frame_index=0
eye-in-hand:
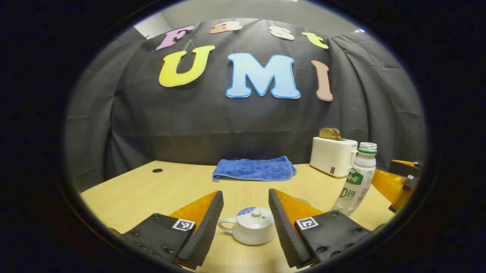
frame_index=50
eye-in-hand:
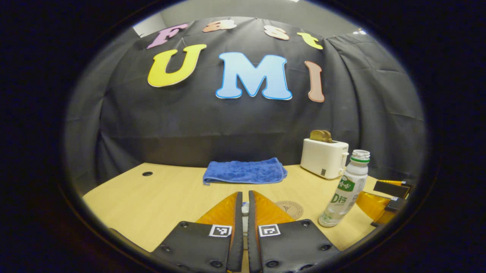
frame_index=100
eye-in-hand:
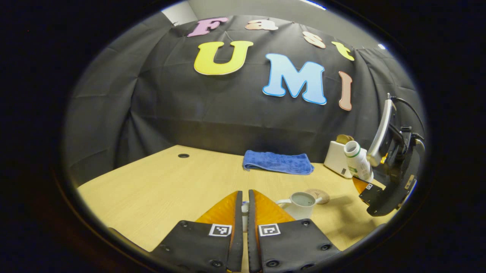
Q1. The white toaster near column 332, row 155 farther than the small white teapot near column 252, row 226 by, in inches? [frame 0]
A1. 10.9 inches

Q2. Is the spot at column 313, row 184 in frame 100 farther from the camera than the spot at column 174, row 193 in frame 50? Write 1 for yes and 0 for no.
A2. 1

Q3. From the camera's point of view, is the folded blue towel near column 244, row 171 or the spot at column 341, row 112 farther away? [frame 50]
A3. the spot at column 341, row 112

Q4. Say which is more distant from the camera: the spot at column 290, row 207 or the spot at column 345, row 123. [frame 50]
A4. the spot at column 345, row 123

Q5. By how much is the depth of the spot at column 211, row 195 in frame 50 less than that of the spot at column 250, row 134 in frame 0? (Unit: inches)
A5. 9.2 inches

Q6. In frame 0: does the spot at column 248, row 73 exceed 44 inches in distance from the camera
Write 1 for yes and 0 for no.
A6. 0

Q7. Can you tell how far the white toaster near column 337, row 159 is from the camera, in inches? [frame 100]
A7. 19.2 inches

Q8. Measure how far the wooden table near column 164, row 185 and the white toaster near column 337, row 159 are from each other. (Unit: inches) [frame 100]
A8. 29.7 inches

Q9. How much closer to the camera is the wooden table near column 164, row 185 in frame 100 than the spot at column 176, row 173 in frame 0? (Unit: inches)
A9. 7.2 inches

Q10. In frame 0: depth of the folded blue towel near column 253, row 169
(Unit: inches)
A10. 19.4 inches

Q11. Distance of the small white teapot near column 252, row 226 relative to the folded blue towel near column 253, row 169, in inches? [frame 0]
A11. 14.8 inches

